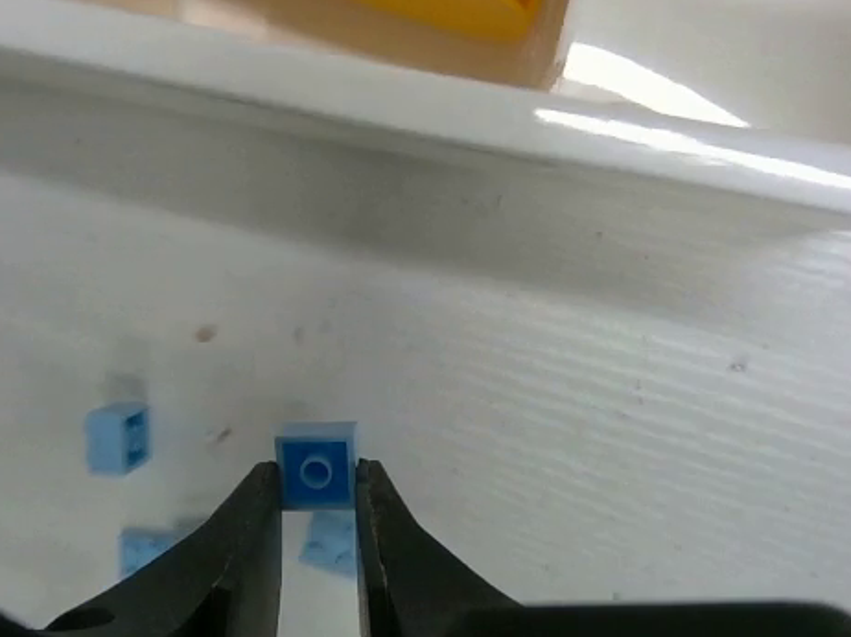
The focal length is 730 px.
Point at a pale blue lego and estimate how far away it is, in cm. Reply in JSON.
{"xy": [115, 426], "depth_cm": 18.1}
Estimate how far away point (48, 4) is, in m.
0.086
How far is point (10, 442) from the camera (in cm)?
20.3
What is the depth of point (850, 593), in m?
0.173
